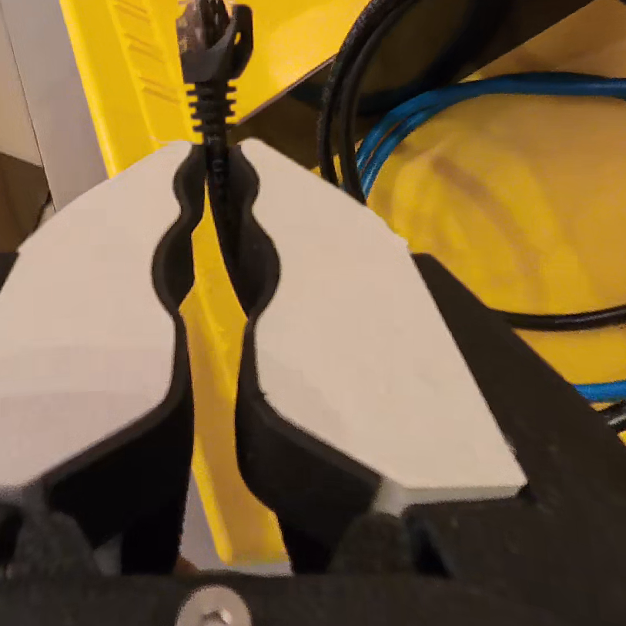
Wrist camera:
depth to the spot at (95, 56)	232 millimetres
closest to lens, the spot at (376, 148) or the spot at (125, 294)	the spot at (125, 294)
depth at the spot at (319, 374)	78 millimetres
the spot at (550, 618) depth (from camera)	63 millimetres
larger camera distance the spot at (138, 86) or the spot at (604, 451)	the spot at (138, 86)
